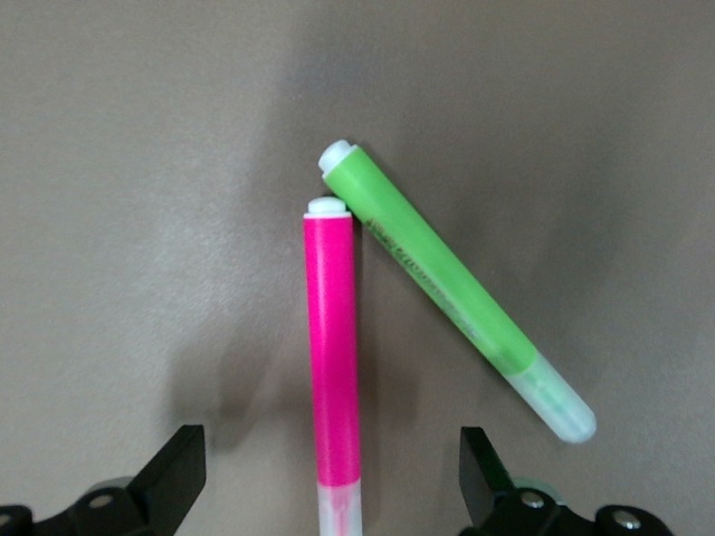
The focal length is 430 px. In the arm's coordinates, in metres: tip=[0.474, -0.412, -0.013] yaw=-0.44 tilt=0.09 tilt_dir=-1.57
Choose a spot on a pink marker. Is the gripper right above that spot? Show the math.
Pink marker: at (329, 220)
Where the gripper would land: (333, 436)
Gap right in the picture ≈ 0.002 m
Gap up in the picture ≈ 0.083 m
Picture right, in the arm's axes = (cos(yaw), sin(yaw)) = (cos(-0.44), sin(-0.44)) = (0.905, -0.426)
Picture up, in the arm's axes = (-sin(yaw), cos(yaw)) = (0.426, 0.905)
Move = gap right × picture right + gap up × picture up = 0.002 × (0.905, -0.426) + 0.083 × (0.426, 0.905) = (0.037, 0.074) m
Goal = tip + move = (0.474, -0.412) + (0.037, 0.074) = (0.511, -0.338) m
Distance to move = √(0.037² + 0.074²) = 0.083 m
Lined up (within 0.02 m)? 0.083 ≥ 0.02, so no
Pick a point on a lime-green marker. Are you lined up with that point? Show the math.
Lime-green marker: at (351, 173)
Where the gripper would land: (333, 436)
Gap right in the picture ≈ 0.009 m
Gap up in the picture ≈ 0.097 m
Picture right, in the arm's axes = (cos(yaw), sin(yaw)) = (cos(-0.44), sin(-0.44)) = (0.905, -0.426)
Picture up, in the arm's axes = (-sin(yaw), cos(yaw)) = (0.426, 0.905)
Move = gap right × picture right + gap up × picture up = 0.009 × (0.905, -0.426) + 0.097 × (0.426, 0.905) = (0.049, 0.084) m
Goal = tip + move = (0.474, -0.412) + (0.049, 0.084) = (0.523, -0.328) m
Distance to move = √(0.049² + 0.084²) = 0.097 m
Lined up (within 0.02 m)? 0.097 ≥ 0.02, so no
